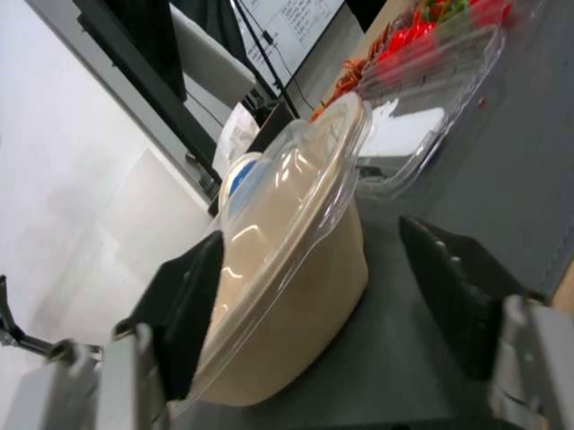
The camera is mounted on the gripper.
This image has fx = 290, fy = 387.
Prompt: please estimate depth for the bowl @ 293,298
Options: 5 inches | 3 inches | 10 inches | 21 inches
Response: 5 inches

Prompt: Work out how far the surface at 18,91 is from the camera's viewpoint.
Options: 10 inches | 15 inches | 7 inches | 22 inches
Response: 22 inches

Prompt: The surface at 73,304: less than 10 inches from camera?
Options: No | Yes
Response: No

Prompt: In this picture, how far from the camera is the surface at 85,243?
Options: 65 inches | 106 inches | 39 inches | 24 inches
Response: 24 inches

